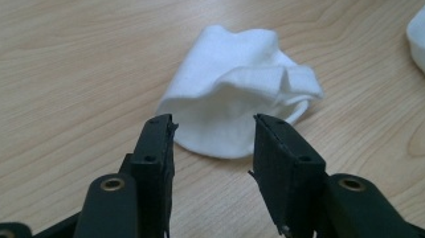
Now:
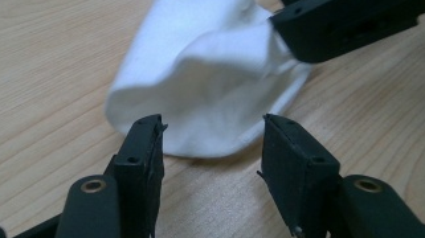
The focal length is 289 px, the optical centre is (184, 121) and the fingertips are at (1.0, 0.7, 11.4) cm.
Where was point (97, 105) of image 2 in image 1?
[132, 110]
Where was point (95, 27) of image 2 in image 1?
[130, 49]
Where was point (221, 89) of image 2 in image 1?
[239, 111]
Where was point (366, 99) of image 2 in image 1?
[350, 129]
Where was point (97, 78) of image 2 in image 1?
[132, 90]
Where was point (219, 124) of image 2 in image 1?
[233, 136]
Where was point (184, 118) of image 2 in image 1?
[210, 127]
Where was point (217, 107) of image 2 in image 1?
[234, 123]
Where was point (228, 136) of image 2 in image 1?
[237, 145]
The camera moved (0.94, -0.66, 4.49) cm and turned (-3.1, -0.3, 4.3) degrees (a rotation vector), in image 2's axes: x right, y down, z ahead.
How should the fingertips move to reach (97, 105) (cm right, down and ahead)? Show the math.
In image 1: (132, 110)
Lens distortion: small
Corrected for the turn = (132, 110) rotated by (3.1, 0.3, -4.3) degrees = (132, 98)
Parallax in x = 132 - 97 = 35 px
Pixels from centre = 132 - 184 = -52 px
Depth = (focal length * move right - pixels from centre * move ahead) / parallax = (289 * 0.94 - (-52) * 4.49) / 35 = (271.66 - (-233.48)) / 35 = 505.14 / 35 = 14.4 cm
Right of the camera = (x - centre x) * depth / focal length = (97 - 184) * 14.4 / 289 = -4.3 cm
Down from the camera = (y - centre y) * depth / focal length = (105 - 121) * 14.4 / 289 = -0.8 cm
From the fingertips = (right, down, depth) - fingertips = (-4.3, -0.8, 14.4) - (1.0, 0.7, 11.4) = (-5.3, -1.5, 3.0) cm
Between the fingers? no
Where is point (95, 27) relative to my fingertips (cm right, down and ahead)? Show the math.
In image 1: (130, 49)
Lens distortion: small
Corrected for the turn = (130, 49) rotated by (3.1, 0.3, -4.3) degrees = (125, 37)
Parallax in x = 125 - 95 = 30 px
Pixels from centre = 125 - 184 = -59 px
Depth = (focal length * move right - pixels from centre * move ahead) / parallax = (289 * 0.94 - (-59) * 4.49) / 30 = (271.66 - (-264.91)) / 30 = 536.57 / 30 = 17.9 cm
Right of the camera = (x - centre x) * depth / focal length = (95 - 184) * 17.9 / 289 = -5.5 cm
Down from the camera = (y - centre y) * depth / focal length = (27 - 121) * 17.9 / 289 = -5.8 cm
From the fingertips = (right, down, depth) - fingertips = (-5.5, -5.8, 17.9) - (1.0, 0.7, 11.4) = (-6.5, -6.5, 6.5) cm
Between the fingers? no
